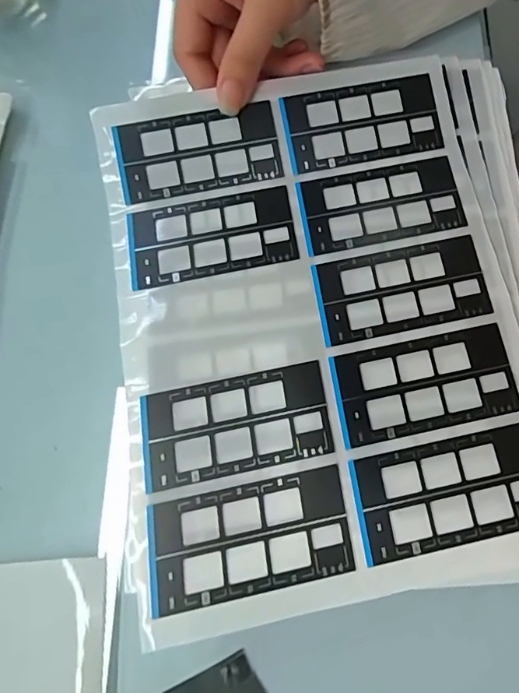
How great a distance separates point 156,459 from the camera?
0.254 meters

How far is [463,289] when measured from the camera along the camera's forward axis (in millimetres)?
234

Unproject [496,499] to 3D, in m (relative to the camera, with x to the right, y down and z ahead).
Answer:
(0.113, 0.070, 0.214)

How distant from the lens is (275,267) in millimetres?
257

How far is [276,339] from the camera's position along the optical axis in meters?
0.252

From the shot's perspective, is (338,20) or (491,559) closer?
(491,559)

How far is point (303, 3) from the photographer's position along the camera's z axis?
23.2 centimetres

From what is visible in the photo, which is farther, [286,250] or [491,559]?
[286,250]

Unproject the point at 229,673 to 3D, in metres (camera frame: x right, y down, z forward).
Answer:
(-0.007, 0.148, 0.252)

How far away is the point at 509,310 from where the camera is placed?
228 mm

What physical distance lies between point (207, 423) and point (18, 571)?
0.112 m

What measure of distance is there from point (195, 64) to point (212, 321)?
14.5 cm

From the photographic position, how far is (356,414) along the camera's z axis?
237mm

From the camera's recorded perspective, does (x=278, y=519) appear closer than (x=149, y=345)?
Yes

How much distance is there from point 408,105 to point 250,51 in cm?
9.3

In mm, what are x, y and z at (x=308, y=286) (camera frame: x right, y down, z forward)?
(30, -35, 253)

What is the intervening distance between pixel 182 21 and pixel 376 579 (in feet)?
0.965

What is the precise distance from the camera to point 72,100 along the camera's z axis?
0.415 m

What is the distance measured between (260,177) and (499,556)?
229mm

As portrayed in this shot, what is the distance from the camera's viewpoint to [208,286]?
264 mm

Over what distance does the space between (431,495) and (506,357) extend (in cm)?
7.8
